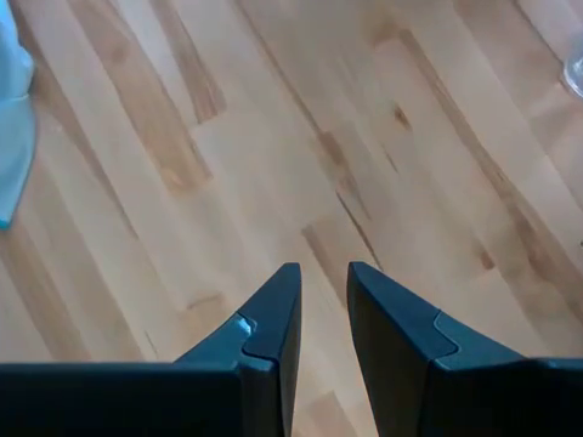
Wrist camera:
Taking 6 in as the threshold, is the spot at pixel column 265, row 210 beyond it from the camera? Answer yes or no. -> Yes
What's the length of the vector from the spot at pixel column 446, row 38 to the spot at pixel column 209, row 45 in inches? -> 8.5
For this image, determine the depth of the spot at pixel column 446, row 38. Measure in inches. -> 13.8
